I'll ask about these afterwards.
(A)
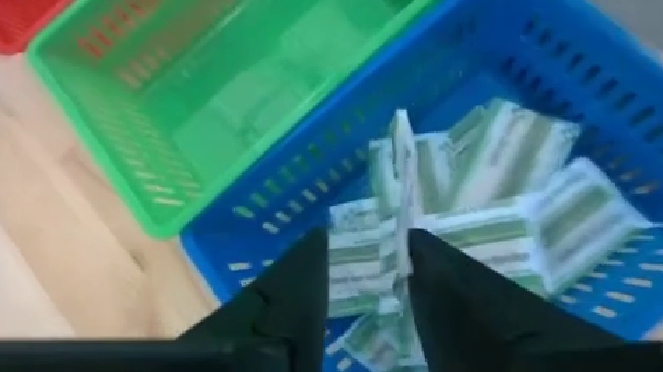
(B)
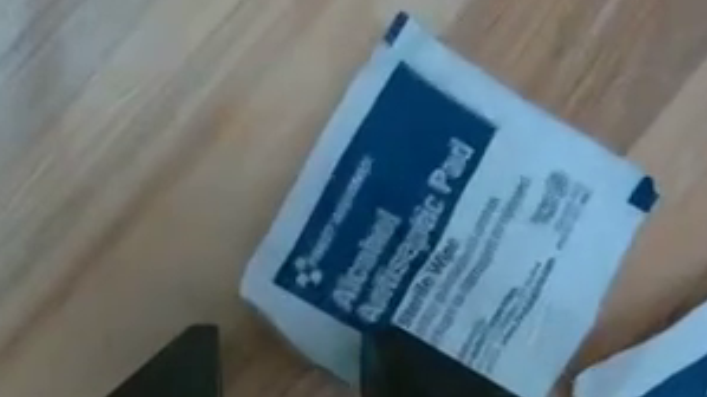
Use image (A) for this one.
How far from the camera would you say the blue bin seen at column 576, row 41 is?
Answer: 15.2cm
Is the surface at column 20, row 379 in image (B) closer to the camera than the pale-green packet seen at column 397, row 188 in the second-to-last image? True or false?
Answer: true
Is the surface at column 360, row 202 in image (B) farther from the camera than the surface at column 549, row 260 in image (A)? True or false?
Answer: false
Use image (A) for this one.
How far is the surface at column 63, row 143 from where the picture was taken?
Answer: 24.1cm
